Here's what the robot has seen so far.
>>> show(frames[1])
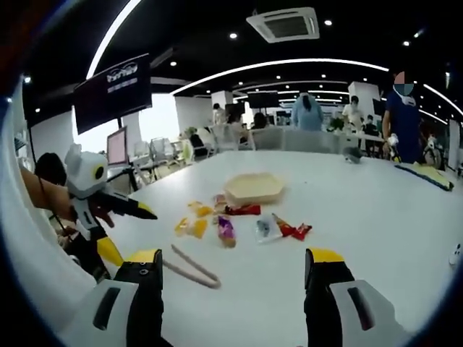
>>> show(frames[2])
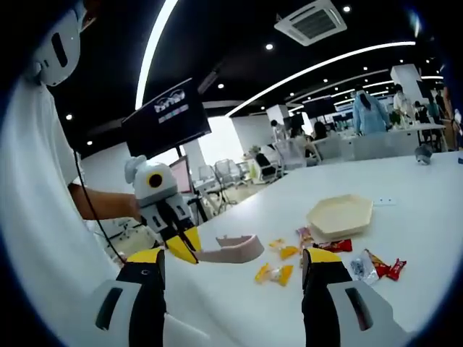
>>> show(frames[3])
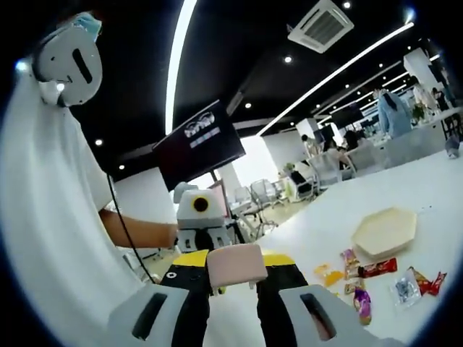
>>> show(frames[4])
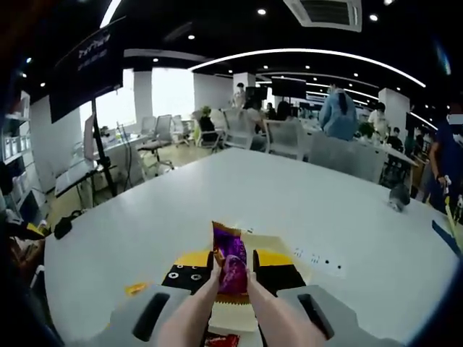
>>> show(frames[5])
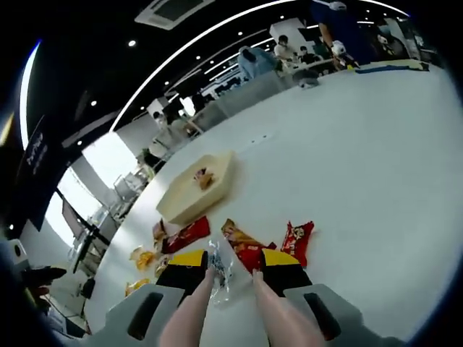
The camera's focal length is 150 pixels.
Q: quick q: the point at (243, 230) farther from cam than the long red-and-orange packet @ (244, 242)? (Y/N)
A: Y
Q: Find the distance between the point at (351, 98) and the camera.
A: 27.0 cm
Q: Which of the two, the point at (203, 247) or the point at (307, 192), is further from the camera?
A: The point at (203, 247)
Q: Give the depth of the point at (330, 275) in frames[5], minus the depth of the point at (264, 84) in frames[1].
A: -495.2 cm
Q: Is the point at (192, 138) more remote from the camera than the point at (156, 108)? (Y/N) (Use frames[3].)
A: N
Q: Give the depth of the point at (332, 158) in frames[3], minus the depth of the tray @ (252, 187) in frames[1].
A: 121.7 cm
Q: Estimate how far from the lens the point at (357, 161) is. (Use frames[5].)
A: 14.9 cm
